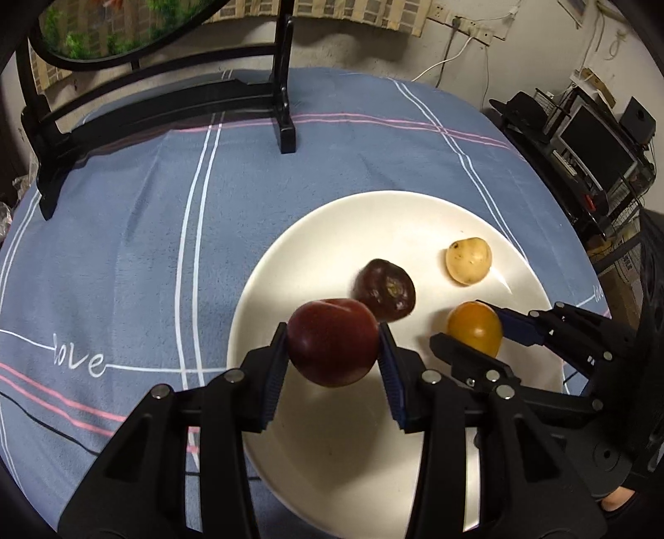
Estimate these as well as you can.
Q: Judging from the image, how far is pixel column 507, row 120 from the red fruit located at column 332, row 342?
A: 124.0 cm
Q: Guess how far the red fruit located at column 332, row 342 is from the lens.
A: 9.6 cm
Q: am i right that pixel column 288, row 133 is further from camera than pixel column 236, row 198
True or false?
A: true
Q: State how much farther from the camera pixel column 474, row 220 is than pixel column 212, row 411.
A: 14.1 cm
Q: How far back from the lens is pixel column 368, row 239?
A: 18.9 cm
Q: depth of pixel column 507, row 120
A: 79.7 cm
Q: How far is pixel column 455, row 180 from me, looking through this camera?
A: 26.0 cm
